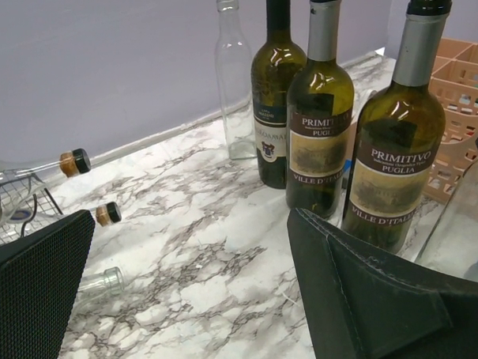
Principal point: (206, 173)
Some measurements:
[request] Output the position of the dark green wine bottle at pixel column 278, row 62 minus the position of the fingertips, along camera axes x right, y down, z forward, in cm.
[reply] (9.5, -15.4, 26.5)
